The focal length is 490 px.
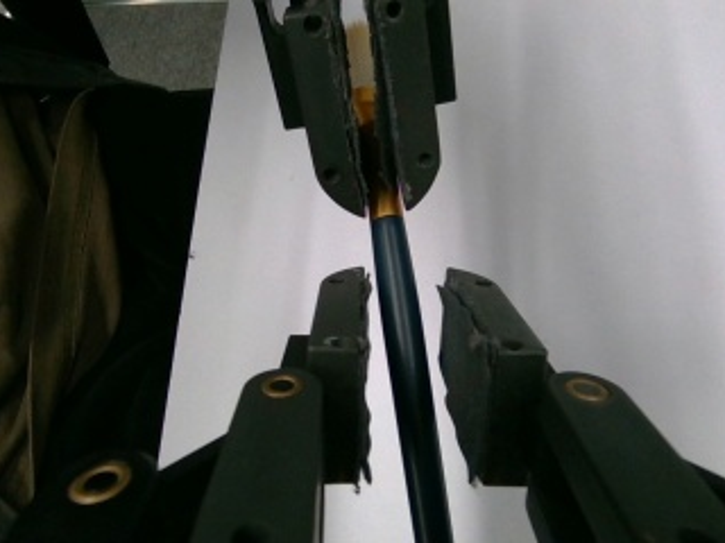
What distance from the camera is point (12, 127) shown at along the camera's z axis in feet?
1.044

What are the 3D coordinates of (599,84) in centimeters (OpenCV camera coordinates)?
(11.2, -8.8, 23.3)

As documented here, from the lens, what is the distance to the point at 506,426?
0.077m

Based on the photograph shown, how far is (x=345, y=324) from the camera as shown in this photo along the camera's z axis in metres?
0.083

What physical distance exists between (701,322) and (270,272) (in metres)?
0.175

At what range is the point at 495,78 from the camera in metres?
0.239

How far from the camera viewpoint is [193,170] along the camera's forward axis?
35.4 cm

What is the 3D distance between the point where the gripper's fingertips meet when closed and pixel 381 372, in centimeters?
9.1

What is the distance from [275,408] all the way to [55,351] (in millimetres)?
280

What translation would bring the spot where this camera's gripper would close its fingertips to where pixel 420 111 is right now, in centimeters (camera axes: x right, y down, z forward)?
(0.3, -3.6, -2.2)

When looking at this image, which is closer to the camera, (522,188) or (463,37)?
(522,188)

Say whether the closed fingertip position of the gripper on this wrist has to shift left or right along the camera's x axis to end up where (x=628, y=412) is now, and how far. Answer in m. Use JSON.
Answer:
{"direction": "right", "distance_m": 0.028}

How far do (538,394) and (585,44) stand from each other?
0.227 m

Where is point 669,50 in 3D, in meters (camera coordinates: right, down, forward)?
(0.147, -0.106, 0.236)

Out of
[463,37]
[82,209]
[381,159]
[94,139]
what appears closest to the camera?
[381,159]

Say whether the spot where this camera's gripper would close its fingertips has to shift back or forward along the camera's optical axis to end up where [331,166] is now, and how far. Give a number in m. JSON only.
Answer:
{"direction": "back", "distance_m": 0.019}

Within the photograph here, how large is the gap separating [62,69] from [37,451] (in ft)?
0.925

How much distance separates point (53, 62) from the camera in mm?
375

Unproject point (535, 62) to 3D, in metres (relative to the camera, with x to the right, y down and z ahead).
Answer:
(0.085, -0.102, 0.240)

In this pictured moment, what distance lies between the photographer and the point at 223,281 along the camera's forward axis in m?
0.215

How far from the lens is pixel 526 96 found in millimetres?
234

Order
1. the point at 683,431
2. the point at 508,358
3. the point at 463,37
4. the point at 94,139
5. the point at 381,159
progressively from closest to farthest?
the point at 508,358 → the point at 381,159 → the point at 683,431 → the point at 463,37 → the point at 94,139

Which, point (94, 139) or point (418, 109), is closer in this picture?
point (418, 109)

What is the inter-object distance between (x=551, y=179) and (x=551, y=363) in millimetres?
81

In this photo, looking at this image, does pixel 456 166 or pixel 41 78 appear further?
pixel 41 78

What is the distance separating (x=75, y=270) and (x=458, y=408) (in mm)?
292

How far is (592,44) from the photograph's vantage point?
0.791ft
